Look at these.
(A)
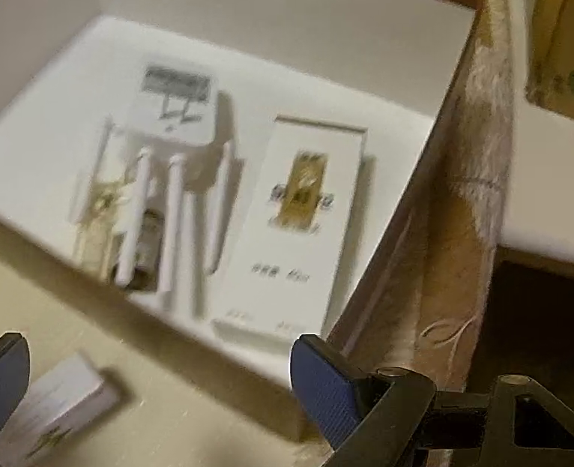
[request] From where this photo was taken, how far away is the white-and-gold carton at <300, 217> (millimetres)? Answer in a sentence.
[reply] The depth is 317mm.
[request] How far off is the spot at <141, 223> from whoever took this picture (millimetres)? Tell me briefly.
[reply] Close to 329mm.
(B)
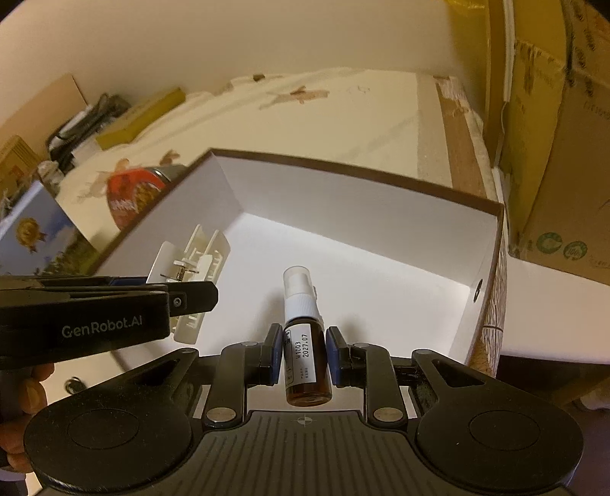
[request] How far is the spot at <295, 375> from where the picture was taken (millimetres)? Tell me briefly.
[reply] 114mm or so.
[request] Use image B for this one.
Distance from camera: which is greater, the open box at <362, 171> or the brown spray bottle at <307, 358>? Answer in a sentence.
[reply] The farther one is the open box.
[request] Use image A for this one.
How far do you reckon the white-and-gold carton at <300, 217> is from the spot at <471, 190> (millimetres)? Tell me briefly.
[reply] Around 126mm.
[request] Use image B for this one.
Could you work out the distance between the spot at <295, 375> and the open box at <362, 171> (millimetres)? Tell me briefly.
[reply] Roughly 188mm.
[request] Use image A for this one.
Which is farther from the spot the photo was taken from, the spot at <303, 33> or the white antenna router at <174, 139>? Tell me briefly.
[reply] Probably the spot at <303, 33>.
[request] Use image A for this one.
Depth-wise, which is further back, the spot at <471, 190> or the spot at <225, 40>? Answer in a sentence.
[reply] It would be the spot at <225, 40>.
